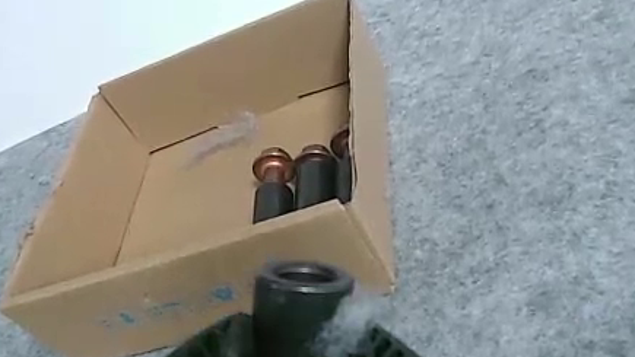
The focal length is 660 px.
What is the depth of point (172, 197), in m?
0.345
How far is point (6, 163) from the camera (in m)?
0.476
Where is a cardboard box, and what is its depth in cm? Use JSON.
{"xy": [146, 268], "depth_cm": 23.2}
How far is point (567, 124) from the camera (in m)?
0.255
